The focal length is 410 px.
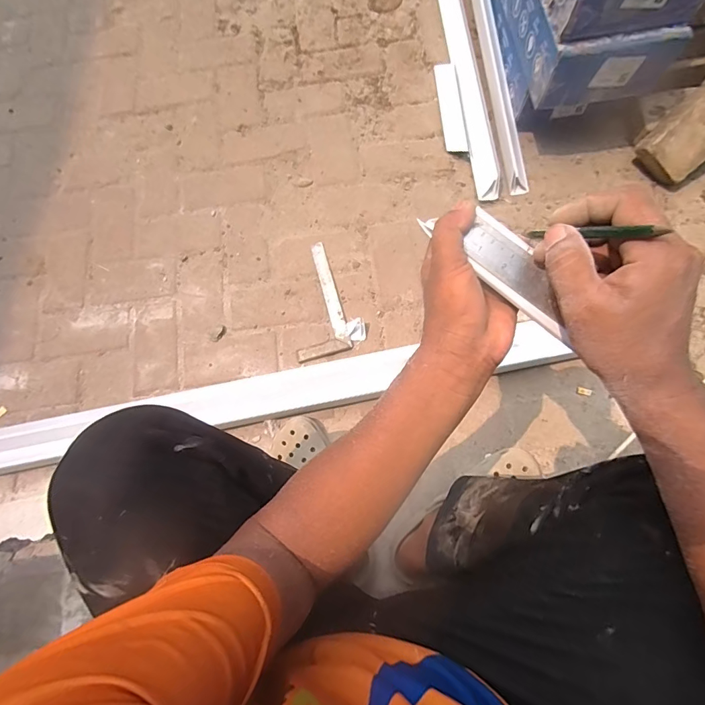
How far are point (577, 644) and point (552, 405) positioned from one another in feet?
1.626

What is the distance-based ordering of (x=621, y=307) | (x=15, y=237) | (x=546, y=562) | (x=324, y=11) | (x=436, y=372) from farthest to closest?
1. (x=324, y=11)
2. (x=15, y=237)
3. (x=546, y=562)
4. (x=436, y=372)
5. (x=621, y=307)

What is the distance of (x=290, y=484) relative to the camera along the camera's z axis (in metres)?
0.368

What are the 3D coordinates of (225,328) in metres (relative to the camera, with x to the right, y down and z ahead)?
(-0.264, -0.050, 0.856)

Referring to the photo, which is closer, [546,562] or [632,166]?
[546,562]

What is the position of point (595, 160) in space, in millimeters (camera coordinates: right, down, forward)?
(554, -436, 934)

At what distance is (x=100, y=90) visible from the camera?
113.9 cm

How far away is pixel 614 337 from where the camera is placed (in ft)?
0.847

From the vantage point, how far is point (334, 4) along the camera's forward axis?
116.7 cm

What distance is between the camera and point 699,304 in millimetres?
827

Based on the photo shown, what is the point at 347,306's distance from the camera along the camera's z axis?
858mm

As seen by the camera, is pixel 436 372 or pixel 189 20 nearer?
pixel 436 372

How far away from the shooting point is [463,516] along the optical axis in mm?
584

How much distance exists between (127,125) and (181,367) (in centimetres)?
70.5

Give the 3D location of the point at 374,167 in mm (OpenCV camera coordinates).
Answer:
(53, -436, 968)

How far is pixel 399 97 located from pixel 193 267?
671mm

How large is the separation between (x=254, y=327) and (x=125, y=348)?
274mm

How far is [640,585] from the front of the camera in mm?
319

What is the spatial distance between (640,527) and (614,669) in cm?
11.0

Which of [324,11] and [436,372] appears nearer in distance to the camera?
[436,372]

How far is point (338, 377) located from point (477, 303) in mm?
495

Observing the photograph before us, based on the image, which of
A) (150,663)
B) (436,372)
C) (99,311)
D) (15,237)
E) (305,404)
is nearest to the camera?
(150,663)

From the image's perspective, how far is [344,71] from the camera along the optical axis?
1.080 m
